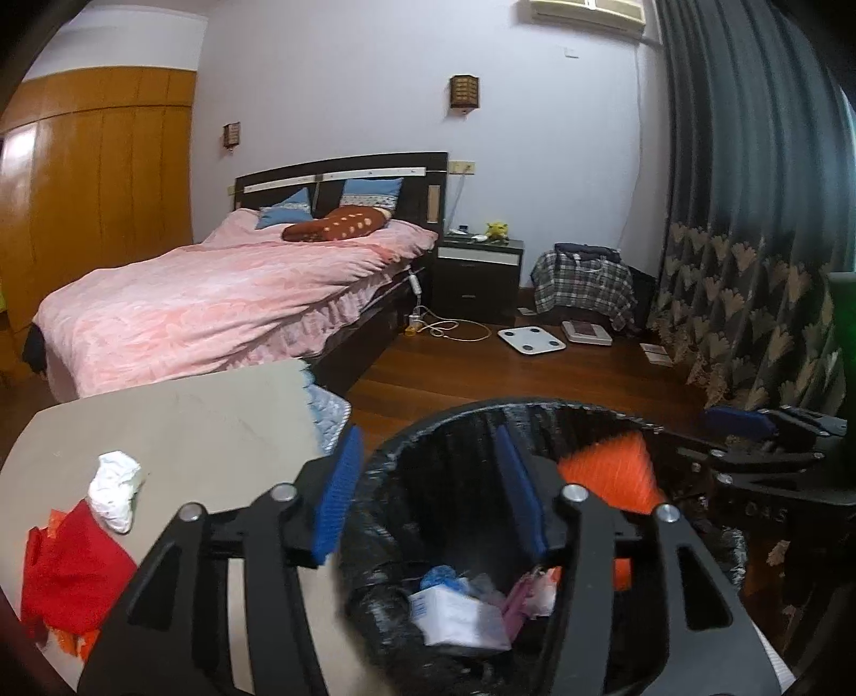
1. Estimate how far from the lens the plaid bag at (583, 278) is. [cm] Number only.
175.7
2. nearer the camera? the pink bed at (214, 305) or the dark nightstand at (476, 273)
pink bed
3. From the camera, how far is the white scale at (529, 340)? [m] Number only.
1.726
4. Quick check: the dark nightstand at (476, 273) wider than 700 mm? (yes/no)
no
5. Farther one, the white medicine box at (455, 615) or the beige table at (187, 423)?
beige table
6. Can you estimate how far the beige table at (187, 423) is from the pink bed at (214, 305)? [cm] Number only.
49.1
